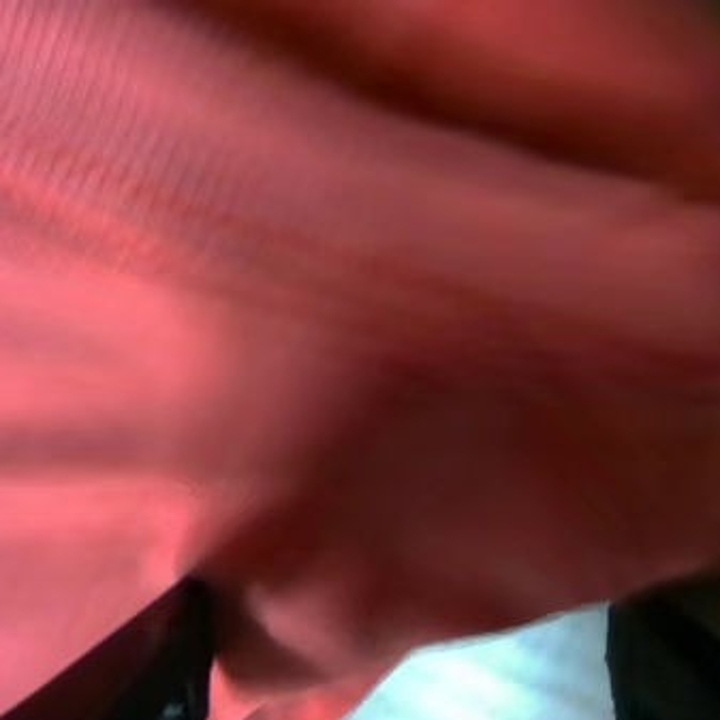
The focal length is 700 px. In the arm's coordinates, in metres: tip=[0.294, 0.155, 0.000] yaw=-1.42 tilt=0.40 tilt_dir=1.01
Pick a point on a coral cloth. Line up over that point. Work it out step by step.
Coral cloth: pixel (274, 298)
Where the gripper would land: (421, 606)
Gap right in the picture ≈ -0.022 m
Gap up in the picture ≈ 0.045 m
Picture right, in the arm's axes = (cos(yaw), sin(yaw)) = (cos(-1.42), sin(-1.42)) = (0.150, -0.989)
Picture up, in the arm's axes = (-sin(yaw), cos(yaw)) = (0.989, 0.150)
Move = gap right × picture right + gap up × picture up = -0.022 × (0.150, -0.989) + 0.045 × (0.989, 0.150) = (0.041, 0.029) m
Goal = tip + move = (0.294, 0.155) + (0.041, 0.029) = (0.335, 0.184) m
Length of the move = √(0.041² + 0.029²) = 0.050 m
Lined up before moving (within 0.02 m)? 0.050 ≥ 0.02, so no
